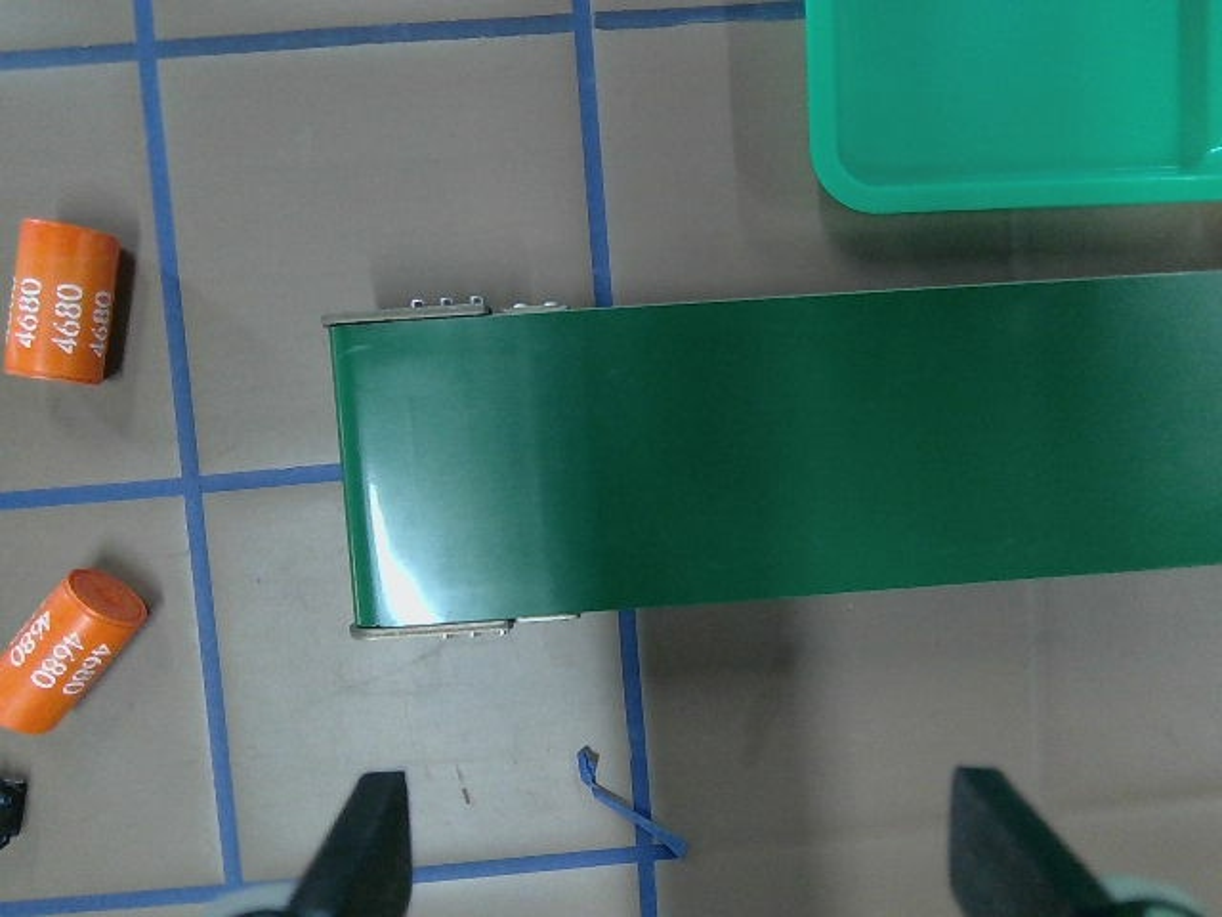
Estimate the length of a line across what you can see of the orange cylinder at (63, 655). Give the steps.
Actual size ≈ 4.6 cm
Opposite edges: (25, 624), (94, 680)
Size in pixels = √((94 − 25)² + (680 − 624)²) = 89 px
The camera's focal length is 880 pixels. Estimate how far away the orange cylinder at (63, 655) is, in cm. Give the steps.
Distance = focal length × actual size / size in pixels = 880 × 4.6 / 89 = 45.5 cm
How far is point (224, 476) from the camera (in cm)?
50.0
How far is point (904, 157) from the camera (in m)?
0.502
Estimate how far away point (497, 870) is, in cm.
52.1
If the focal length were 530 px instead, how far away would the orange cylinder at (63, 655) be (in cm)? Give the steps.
Distance = focal length × actual size / size in pixels = 530 × 4.6 / 89 = 27.4 cm
